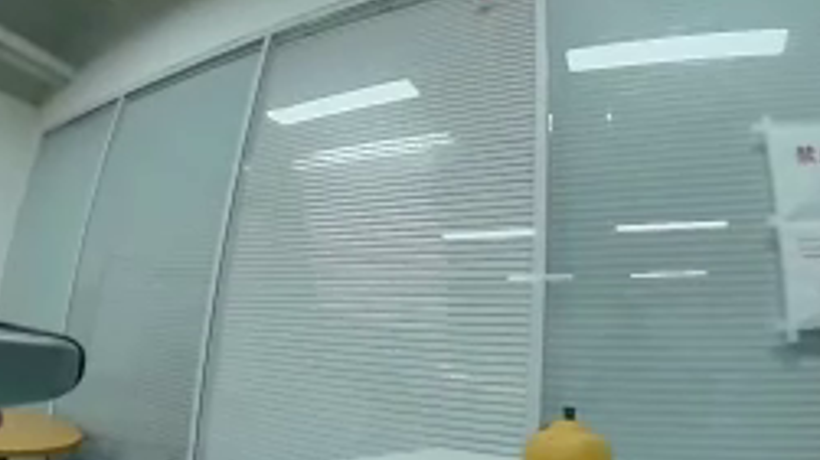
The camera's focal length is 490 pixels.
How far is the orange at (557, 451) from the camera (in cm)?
50.7
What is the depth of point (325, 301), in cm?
133.4
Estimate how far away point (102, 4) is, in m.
2.84
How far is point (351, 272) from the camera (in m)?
1.32
